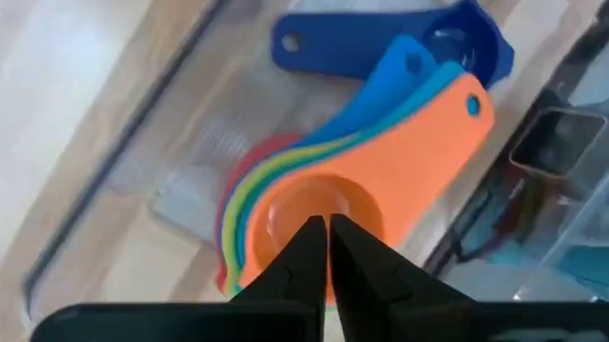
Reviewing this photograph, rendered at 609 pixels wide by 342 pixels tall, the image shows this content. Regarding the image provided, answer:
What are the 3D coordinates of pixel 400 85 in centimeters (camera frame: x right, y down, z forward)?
(4.3, -3.9, 16.5)

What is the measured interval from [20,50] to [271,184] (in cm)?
15.3

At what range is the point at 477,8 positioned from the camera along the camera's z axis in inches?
7.91

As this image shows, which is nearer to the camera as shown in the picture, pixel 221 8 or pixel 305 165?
pixel 305 165

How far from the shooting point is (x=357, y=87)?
0.743 ft

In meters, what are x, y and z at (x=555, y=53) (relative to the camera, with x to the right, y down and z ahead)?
(0.176, -0.083, 0.256)

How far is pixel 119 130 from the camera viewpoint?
19.8cm

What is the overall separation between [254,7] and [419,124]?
115mm

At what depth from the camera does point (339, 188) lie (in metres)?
0.157

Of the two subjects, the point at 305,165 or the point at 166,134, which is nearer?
the point at 305,165

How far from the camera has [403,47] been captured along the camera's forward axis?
17.0 centimetres

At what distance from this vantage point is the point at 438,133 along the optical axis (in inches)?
6.36

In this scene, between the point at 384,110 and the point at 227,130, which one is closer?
the point at 384,110

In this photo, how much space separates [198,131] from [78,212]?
82 millimetres

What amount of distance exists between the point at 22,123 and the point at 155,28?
8.6 cm

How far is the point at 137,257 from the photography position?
21.4 centimetres

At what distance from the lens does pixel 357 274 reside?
74mm

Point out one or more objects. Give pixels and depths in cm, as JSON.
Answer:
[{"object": "orange cup", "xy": [300, 202], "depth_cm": 15.2}, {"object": "dark blue cup", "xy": [457, 41], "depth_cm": 21.1}]
